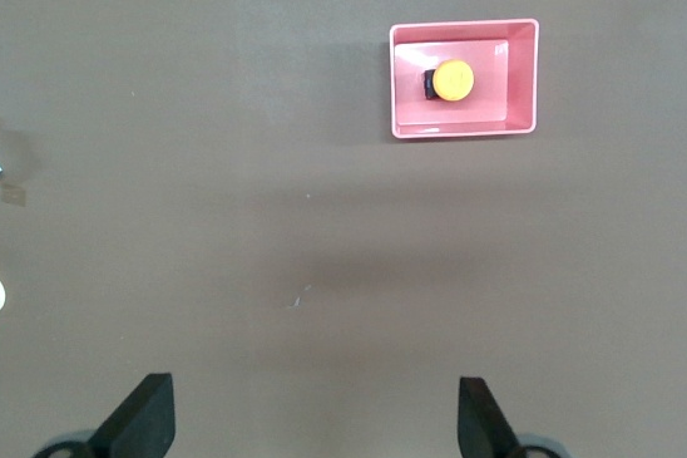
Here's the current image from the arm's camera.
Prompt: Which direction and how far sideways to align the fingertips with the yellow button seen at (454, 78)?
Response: right 11.1 centimeters

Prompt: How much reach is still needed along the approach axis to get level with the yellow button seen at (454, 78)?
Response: 31.9 centimeters

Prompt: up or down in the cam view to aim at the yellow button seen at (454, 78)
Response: up

